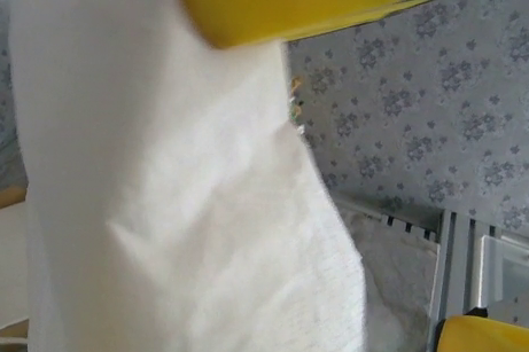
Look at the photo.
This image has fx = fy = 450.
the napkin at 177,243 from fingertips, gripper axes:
left by 7 millimeters, up by 22 millimeters and forward by 5 millimeters
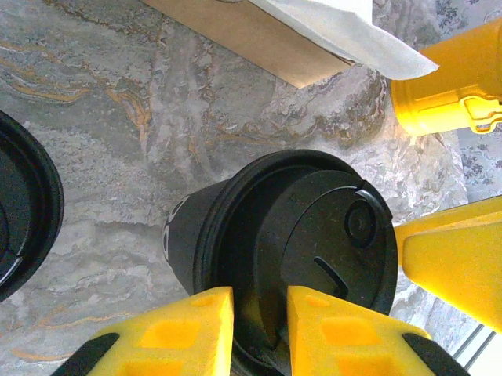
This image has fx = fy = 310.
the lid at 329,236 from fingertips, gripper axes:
right by 25 millimeters, up by 10 millimeters and forward by 22 millimeters
